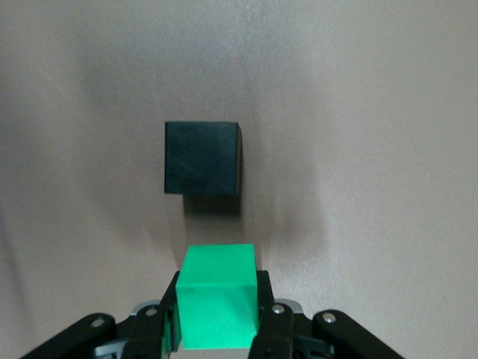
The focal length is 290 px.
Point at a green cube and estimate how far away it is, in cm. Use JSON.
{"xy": [216, 286], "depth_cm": 12.1}
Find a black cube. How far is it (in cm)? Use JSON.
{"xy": [203, 149], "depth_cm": 13.4}
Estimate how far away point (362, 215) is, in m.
0.17
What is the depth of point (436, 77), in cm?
15.9
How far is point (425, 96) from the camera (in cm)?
16.0
